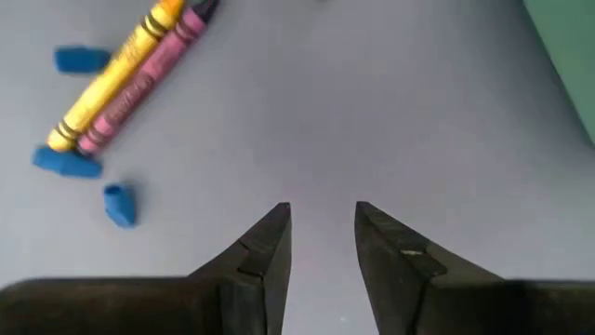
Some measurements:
The planar move that aligns the end effector with the purple crayon near <180, 37> is 58 mm to the left and 61 mm up.
On the wrist cam picture, the yellow crayon near <158, 22> is away from where the fingers aim, vertically, by 67 mm up.
The forward distance from the fingertips along the tool axis to the yellow crayon near <158, 22> is 36 mm.
